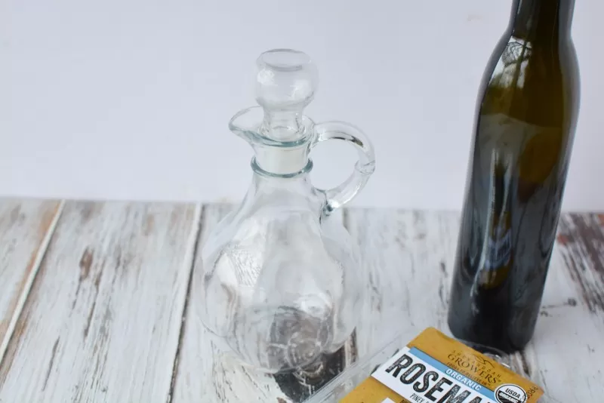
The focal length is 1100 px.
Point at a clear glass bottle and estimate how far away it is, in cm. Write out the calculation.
Pixel: (285, 232)
Endpoints: (276, 370), (297, 51)
Size in pixels = √((297 − 276)² + (370 − 51)²) = 320 px
Physical size ≈ 17.6 cm
Distance = focal length × physical size ÷ size in pixels = 1100 × 17.6 ÷ 320 = 60.5 cm
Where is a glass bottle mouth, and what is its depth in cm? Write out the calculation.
Pixel: (262, 137)
Endpoints: (229, 122), (312, 138)
Size in pixels = √((312 − 229)² + (138 − 122)²) = 85 px
Physical size ≈ 4.4 cm
Distance = focal length × physical size ÷ size in pixels = 1100 × 4.4 ÷ 85 = 56.9 cm
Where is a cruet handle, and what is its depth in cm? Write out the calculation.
Pixel: (359, 167)
Endpoints: (345, 123), (349, 201)
Size in pixels = √((349 − 345)² + (201 − 123)²) = 78 px
Physical size ≈ 4.2 cm
Distance = focal length × physical size ÷ size in pixels = 1100 × 4.2 ÷ 78 = 59.2 cm
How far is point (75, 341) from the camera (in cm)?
64.1
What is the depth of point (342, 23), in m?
0.701
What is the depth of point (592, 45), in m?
0.708
